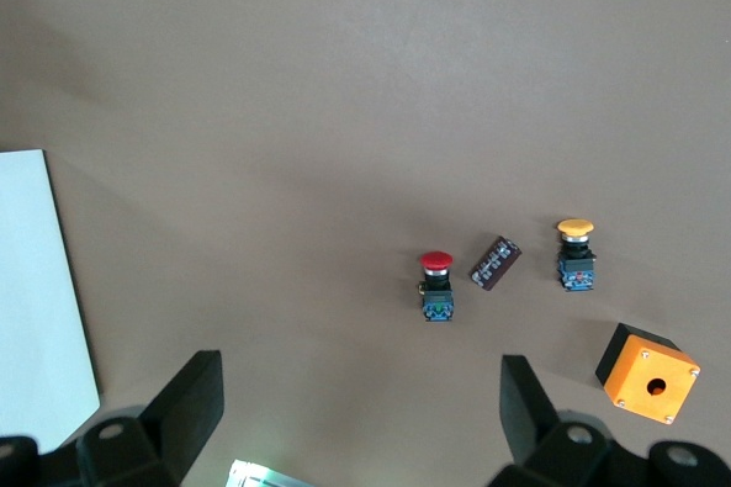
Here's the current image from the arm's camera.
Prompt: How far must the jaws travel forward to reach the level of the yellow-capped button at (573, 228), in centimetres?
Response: 37.3 centimetres.

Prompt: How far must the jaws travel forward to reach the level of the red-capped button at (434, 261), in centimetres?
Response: 38.4 centimetres.

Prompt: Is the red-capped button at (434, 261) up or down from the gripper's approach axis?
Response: Down.

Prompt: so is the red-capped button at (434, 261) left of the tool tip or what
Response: No.

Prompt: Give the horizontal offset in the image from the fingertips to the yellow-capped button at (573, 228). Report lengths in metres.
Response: Right: 0.214 metres.

